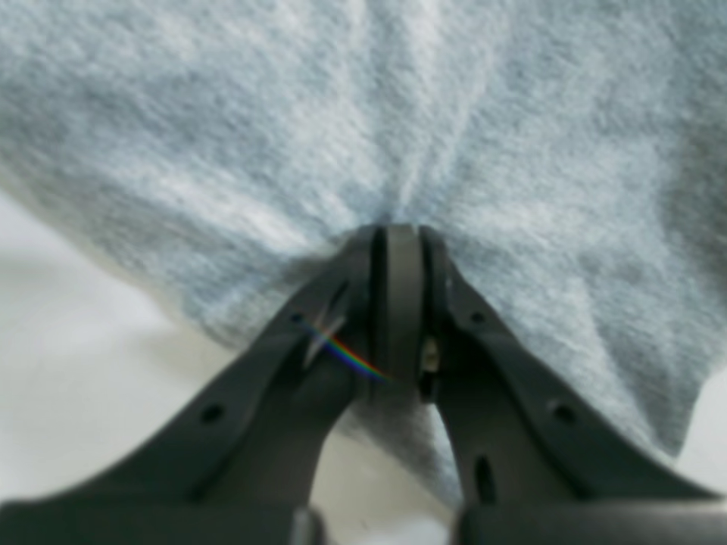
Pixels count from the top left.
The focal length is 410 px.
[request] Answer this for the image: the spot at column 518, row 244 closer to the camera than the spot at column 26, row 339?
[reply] nope
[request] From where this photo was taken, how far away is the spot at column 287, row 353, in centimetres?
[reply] 7.3 cm
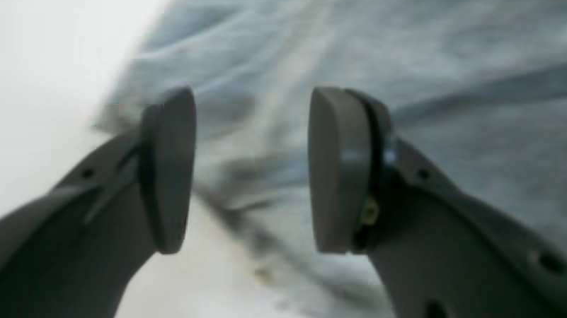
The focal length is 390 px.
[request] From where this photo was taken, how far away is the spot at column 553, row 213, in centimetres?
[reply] 17.8 cm
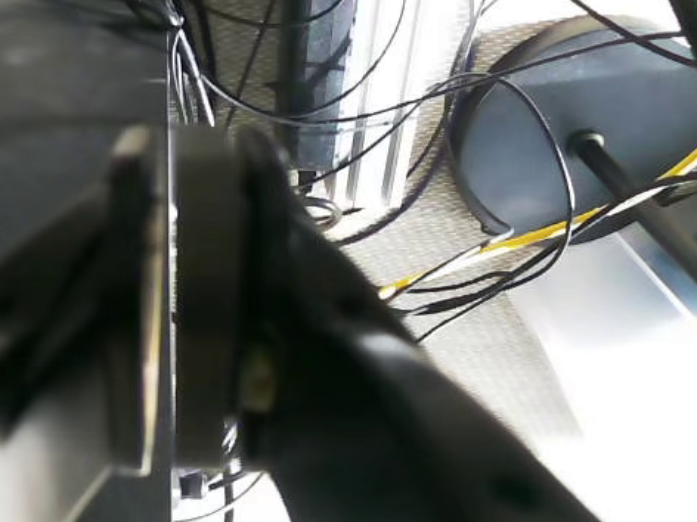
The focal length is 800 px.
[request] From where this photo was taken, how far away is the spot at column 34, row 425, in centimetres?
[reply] 7.7 cm
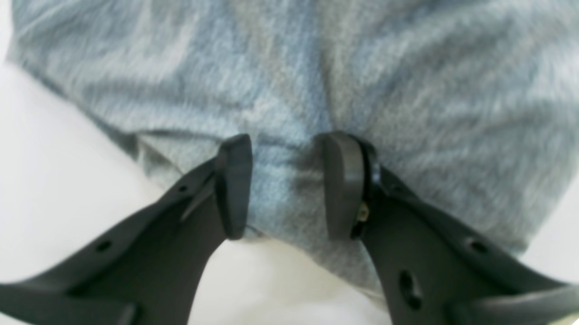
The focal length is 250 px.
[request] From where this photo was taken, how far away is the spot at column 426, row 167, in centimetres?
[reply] 10.2 cm
